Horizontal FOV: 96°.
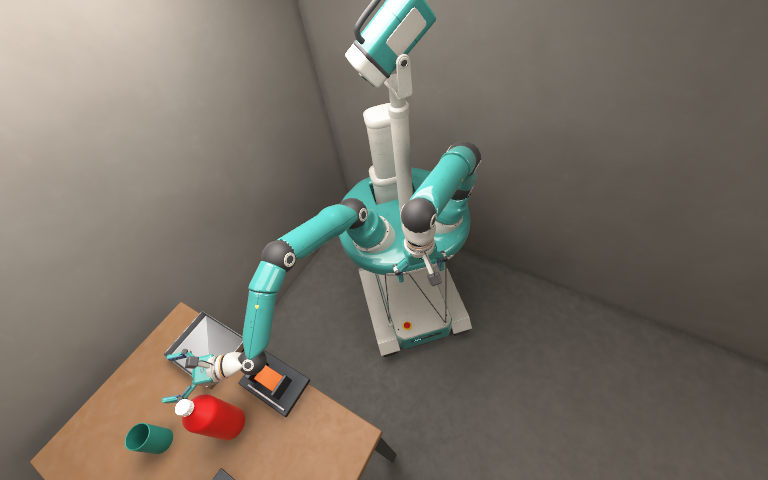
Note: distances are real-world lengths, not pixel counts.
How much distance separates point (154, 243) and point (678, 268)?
7.145 ft

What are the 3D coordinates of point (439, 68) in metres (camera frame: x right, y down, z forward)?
(0.222, -0.687, 1.385)

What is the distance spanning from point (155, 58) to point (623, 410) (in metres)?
2.374

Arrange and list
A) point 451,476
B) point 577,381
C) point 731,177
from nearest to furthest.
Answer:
point 731,177
point 451,476
point 577,381

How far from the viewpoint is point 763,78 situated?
3.051 feet

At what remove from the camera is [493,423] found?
5.443 ft

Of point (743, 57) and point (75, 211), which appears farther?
point (75, 211)

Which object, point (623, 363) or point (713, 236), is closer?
point (713, 236)

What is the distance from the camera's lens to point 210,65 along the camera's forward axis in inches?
49.49

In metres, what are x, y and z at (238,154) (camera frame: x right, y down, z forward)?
(-0.633, -0.372, 1.504)

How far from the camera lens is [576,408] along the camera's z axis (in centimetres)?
165.9

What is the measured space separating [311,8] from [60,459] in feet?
6.013

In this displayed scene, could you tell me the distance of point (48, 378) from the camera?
1156 mm

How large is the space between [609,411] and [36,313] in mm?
2286

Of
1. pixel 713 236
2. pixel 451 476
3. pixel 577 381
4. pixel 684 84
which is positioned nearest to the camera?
pixel 684 84

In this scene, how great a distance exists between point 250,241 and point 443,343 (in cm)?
116.3

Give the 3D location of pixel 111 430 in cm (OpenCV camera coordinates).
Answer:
(-84.9, 59.3, 107.8)

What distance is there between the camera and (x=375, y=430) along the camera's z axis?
100.1 centimetres

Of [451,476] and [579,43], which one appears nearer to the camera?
[579,43]

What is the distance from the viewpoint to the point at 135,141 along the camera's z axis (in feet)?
3.708

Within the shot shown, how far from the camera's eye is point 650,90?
1080 mm

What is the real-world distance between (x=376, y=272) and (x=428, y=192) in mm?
656

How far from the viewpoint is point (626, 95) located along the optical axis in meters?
1.123
